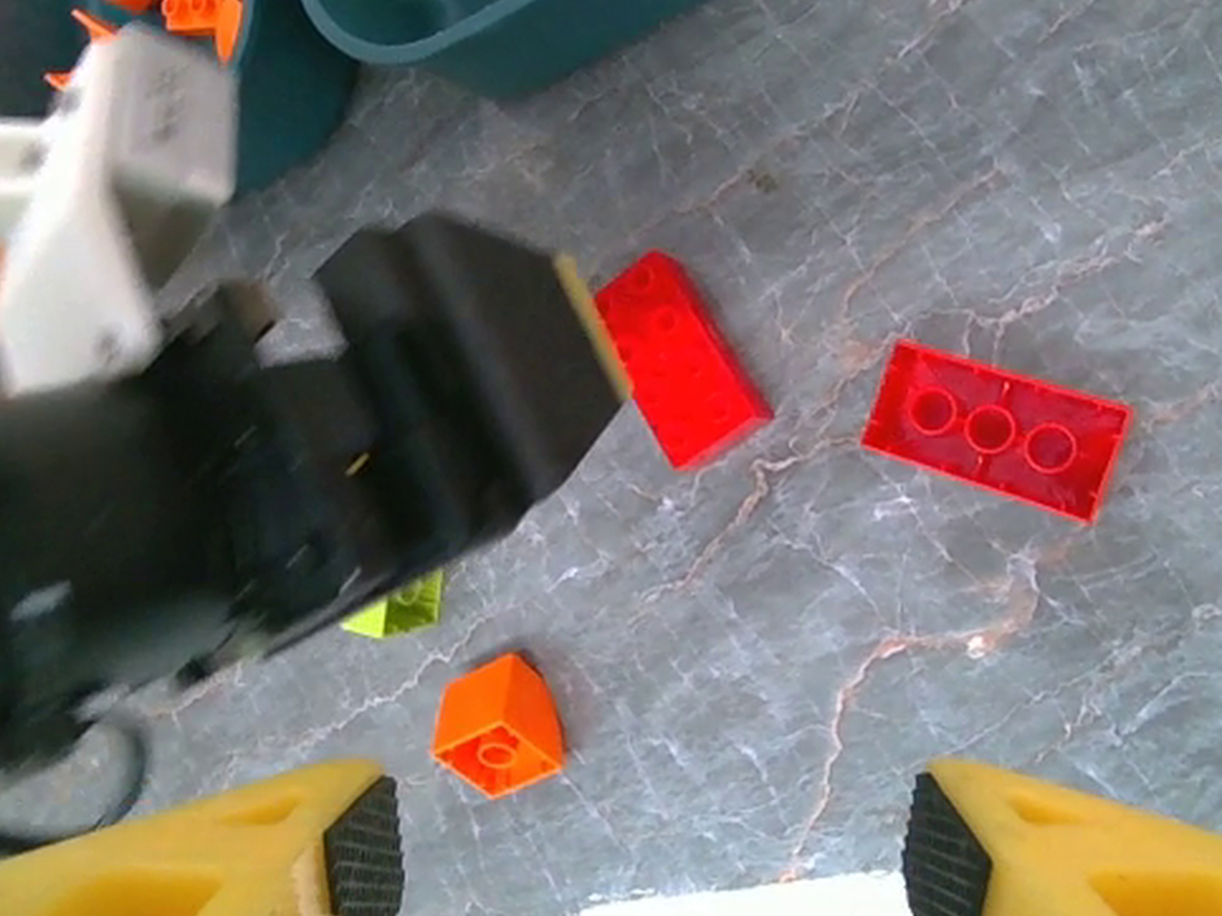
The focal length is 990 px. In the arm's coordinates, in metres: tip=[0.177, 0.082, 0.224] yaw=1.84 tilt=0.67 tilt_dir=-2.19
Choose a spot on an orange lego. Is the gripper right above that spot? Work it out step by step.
Orange lego: at (499, 724)
Spot straight below the gripper: (980, 584)
Gap right in the image: about -0.145 m
Gap up in the image: about -0.047 m
Image right, in the arm's axes = (cos(yaw), sin(yaw)) = (cos(1.84), sin(1.84)) = (-0.266, 0.964)
Image up, in the arm's axes = (-sin(yaw), cos(yaw)) = (-0.964, -0.266)
Move = gap right * image right + gap up * image up = -0.145 * (-0.266, 0.964) + (-0.047) * (-0.964, -0.266) = (0.084, -0.127) m
New position = tip + move = (0.177, 0.082) + (0.084, -0.127) = (0.261, -0.045) m
Distance to move = sqrt(0.084^2 + (-0.127)^2) = 0.152 m
Lined up (within 0.02 m)? 0.152 >= 0.02, so no
